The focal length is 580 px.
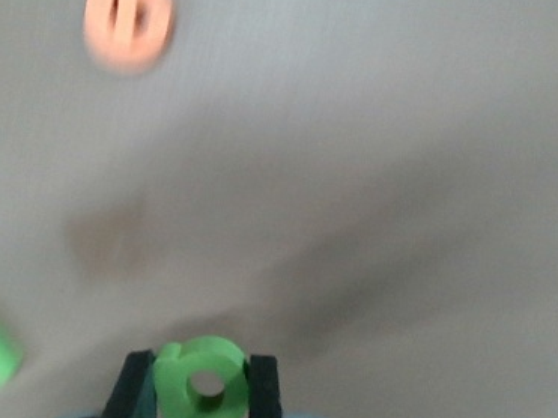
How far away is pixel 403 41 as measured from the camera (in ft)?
0.575

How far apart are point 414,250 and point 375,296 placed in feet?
0.064

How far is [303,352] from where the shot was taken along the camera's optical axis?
195 millimetres

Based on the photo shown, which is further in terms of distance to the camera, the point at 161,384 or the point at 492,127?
the point at 492,127

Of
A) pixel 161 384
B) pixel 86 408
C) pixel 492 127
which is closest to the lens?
pixel 161 384

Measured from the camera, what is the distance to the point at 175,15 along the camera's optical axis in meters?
0.175

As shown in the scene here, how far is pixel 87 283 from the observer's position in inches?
7.55

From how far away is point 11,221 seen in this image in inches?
7.41

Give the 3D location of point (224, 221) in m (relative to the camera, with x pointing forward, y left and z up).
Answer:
(0.187, 0.018, -0.004)

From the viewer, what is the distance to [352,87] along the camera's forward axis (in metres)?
0.178

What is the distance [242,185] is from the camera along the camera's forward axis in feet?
0.605

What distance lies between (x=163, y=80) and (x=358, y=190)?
0.230ft

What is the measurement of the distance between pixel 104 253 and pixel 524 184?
135mm

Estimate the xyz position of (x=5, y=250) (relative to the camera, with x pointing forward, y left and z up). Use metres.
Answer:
(0.190, 0.092, -0.014)

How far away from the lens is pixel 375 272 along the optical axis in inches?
7.45

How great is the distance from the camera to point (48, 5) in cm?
17.5

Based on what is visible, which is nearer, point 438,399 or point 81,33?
point 81,33

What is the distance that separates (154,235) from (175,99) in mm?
44

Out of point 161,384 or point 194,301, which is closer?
point 161,384

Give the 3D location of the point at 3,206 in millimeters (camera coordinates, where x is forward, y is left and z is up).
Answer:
(187, 91, 1)

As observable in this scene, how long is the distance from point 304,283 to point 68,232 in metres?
0.079

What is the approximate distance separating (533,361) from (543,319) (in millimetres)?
14

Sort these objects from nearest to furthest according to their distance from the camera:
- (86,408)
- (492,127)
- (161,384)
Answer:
(161,384)
(492,127)
(86,408)
